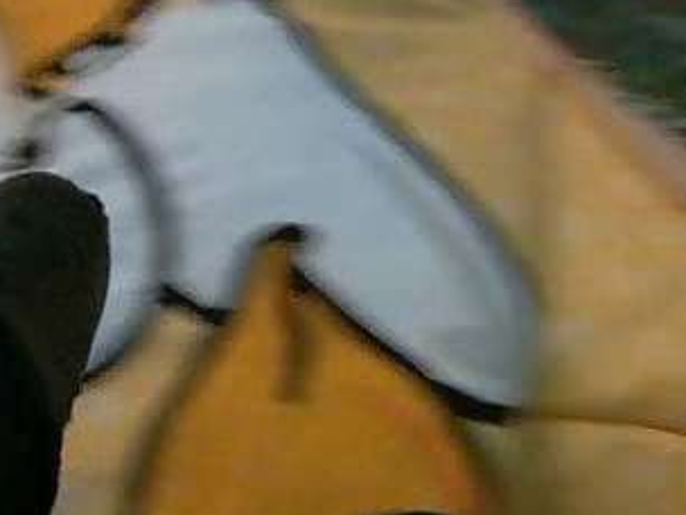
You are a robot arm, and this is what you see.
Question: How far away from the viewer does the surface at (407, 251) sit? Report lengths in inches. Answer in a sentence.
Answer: That's 10.5 in.

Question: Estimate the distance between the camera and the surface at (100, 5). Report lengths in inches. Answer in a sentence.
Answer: The camera is 14.1 in from the surface at (100, 5).

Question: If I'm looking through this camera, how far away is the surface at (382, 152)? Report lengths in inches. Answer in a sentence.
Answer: Its depth is about 11.2 in.

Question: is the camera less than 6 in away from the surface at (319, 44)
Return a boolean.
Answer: false

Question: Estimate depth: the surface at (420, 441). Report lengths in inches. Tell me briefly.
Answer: 9.7 in or so.

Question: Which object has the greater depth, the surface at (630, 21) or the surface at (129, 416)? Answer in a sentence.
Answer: The surface at (630, 21) is further away.

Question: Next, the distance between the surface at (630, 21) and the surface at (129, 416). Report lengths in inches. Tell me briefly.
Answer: Just about 10.2 in.

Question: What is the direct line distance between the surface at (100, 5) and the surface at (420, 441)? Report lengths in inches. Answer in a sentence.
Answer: I get 8.7 in.

